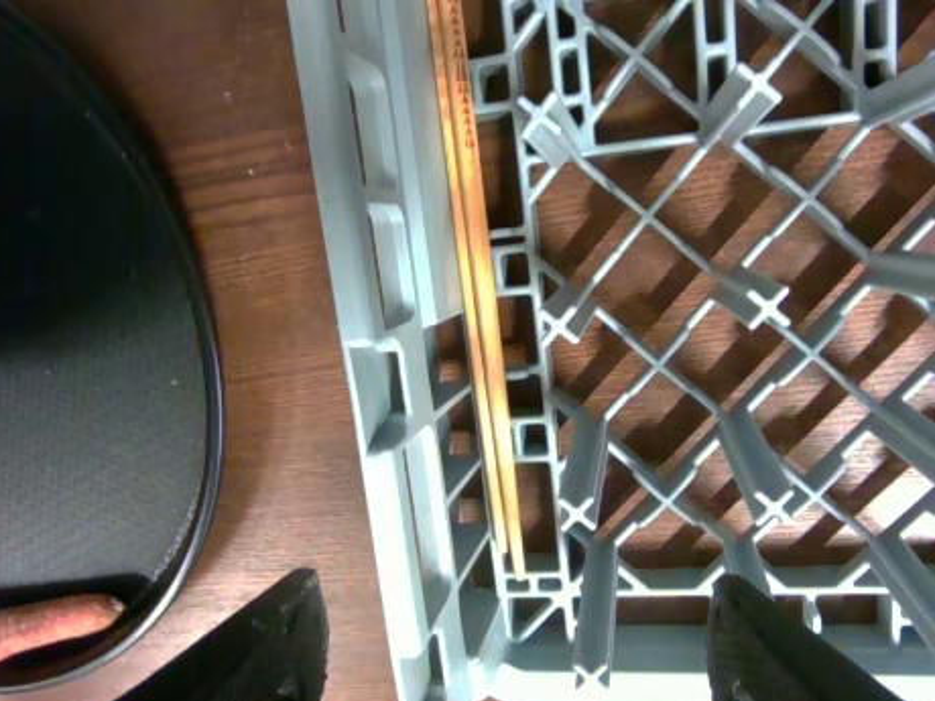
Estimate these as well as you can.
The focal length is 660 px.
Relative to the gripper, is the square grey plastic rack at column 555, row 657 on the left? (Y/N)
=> N
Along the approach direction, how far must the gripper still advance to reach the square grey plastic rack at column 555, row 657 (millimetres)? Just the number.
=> 132
